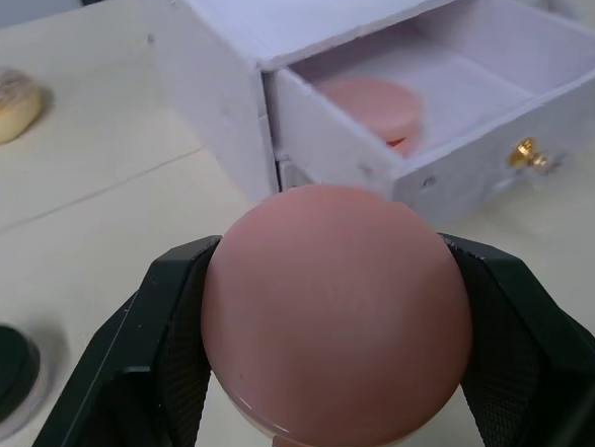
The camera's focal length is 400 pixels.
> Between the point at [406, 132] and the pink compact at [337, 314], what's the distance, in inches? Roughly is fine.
5 in
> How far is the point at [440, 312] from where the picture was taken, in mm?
78 mm
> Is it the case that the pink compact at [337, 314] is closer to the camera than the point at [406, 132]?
Yes
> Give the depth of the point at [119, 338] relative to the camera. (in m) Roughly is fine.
0.06 m
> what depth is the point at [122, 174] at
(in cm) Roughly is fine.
31 cm
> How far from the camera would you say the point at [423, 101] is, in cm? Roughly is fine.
22 cm
